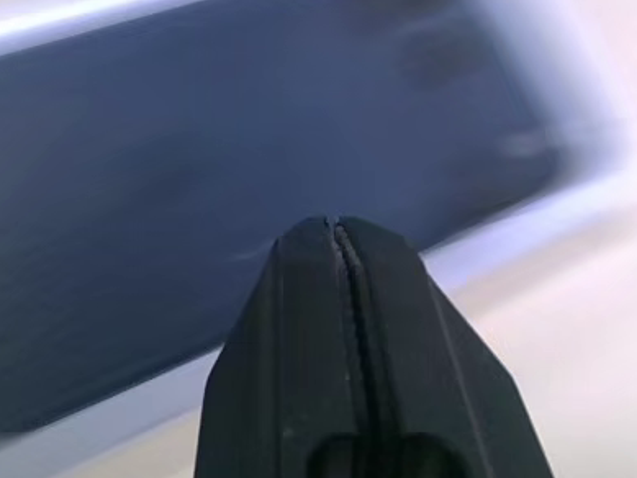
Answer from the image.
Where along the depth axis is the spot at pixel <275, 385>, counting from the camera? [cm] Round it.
6 cm
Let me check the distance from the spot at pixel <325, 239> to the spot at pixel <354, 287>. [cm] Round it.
1 cm
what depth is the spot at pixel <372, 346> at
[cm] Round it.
7 cm
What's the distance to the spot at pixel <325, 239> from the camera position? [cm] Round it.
8 cm
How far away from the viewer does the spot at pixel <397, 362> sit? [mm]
66 mm
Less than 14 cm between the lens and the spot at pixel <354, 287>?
Yep
